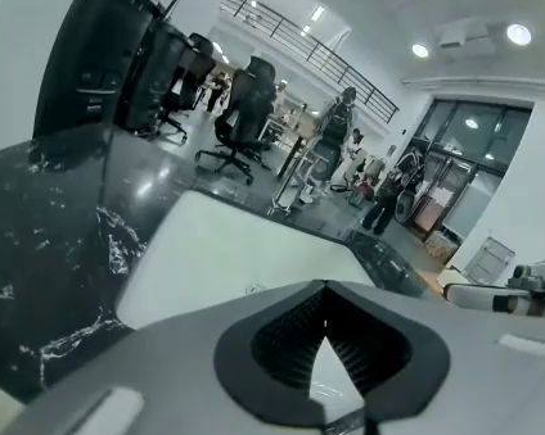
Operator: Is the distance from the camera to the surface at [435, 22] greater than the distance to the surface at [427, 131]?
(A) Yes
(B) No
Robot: B
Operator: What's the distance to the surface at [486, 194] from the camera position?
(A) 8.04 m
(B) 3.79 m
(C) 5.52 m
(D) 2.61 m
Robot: D
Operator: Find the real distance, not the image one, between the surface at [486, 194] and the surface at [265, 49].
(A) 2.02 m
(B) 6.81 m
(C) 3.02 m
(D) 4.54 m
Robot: B
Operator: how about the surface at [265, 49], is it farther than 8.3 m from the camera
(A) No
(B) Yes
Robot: A
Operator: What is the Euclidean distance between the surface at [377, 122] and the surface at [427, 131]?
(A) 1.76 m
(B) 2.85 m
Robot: A
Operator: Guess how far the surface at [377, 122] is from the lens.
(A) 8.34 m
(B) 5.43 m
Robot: B
